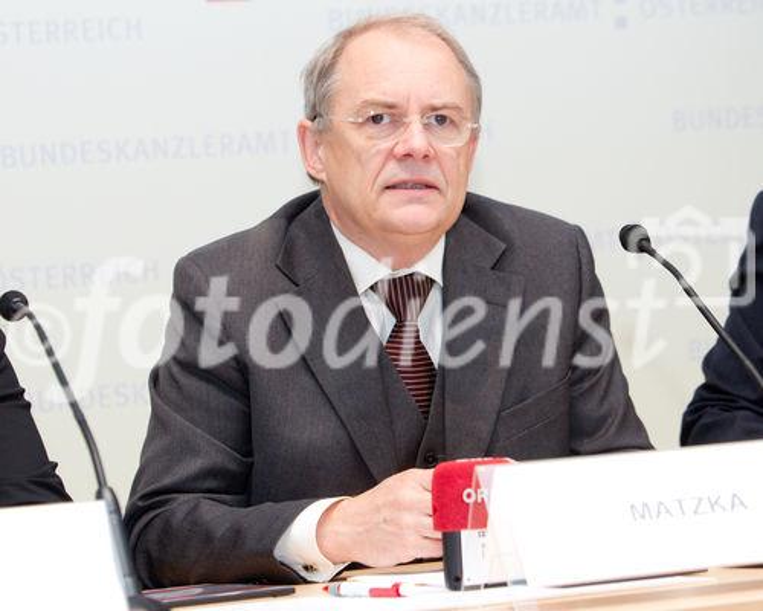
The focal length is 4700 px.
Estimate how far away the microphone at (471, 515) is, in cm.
417.0
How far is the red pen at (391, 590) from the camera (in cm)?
421.9
